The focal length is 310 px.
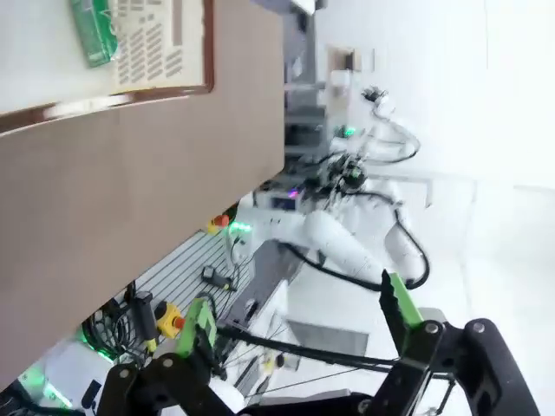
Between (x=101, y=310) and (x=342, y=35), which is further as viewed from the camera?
(x=342, y=35)

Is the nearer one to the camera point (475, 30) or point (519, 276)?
point (475, 30)

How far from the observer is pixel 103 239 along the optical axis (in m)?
0.472

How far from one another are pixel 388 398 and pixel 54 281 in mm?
481

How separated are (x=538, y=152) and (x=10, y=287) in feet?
17.139

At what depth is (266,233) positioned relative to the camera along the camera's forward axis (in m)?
1.133

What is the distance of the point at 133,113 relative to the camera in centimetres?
49.4

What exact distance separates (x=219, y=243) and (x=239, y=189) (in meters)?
0.274

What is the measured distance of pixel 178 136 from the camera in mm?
623

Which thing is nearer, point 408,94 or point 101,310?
point 101,310

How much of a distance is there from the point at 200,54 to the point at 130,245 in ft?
1.192

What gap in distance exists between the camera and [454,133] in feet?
12.560

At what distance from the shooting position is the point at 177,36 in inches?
14.22

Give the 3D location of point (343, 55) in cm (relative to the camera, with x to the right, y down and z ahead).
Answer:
(59.3, -144.3, 258.3)

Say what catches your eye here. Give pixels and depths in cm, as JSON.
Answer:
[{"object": "green can", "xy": [94, 30], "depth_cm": 33.3}]

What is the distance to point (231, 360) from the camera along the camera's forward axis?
109.1cm

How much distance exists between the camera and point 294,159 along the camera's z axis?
9.657ft

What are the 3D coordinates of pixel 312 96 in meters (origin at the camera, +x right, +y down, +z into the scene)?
(0.400, -1.379, 3.535)
